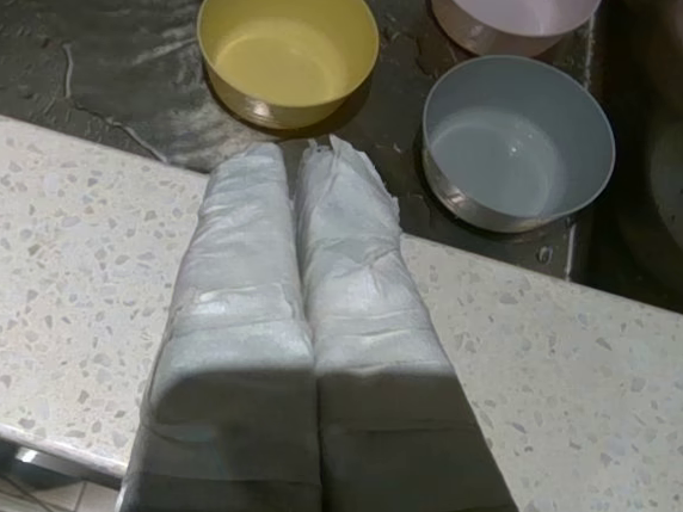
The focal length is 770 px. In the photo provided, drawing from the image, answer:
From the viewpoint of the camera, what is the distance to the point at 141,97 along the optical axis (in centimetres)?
52.9

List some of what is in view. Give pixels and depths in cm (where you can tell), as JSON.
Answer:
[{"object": "grey-blue bowl", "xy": [516, 141]}, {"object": "yellow bowl", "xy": [288, 44], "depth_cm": 55.8}]

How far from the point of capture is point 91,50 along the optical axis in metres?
0.538

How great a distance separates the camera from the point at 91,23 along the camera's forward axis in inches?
21.50

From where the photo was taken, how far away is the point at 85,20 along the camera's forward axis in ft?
1.792

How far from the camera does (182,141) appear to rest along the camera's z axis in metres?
0.520
